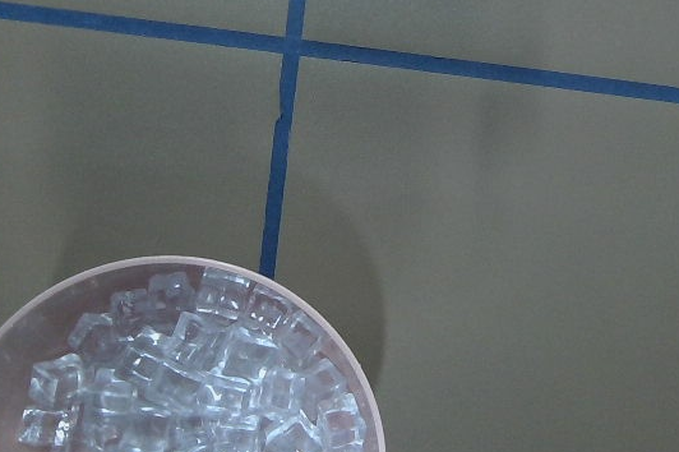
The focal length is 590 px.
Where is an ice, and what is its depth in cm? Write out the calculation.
Position in the image: (56, 379)
Opposite edges: (56, 359), (56, 409)
Size in pixels = 409 - 359 = 50 px
Actual size ≈ 2.6 cm
Distance = focal length × actual size / size in pixels = 590 × 2.6 / 50 = 30.7 cm
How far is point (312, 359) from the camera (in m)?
0.316
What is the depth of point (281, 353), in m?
0.311
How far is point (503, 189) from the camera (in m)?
0.378
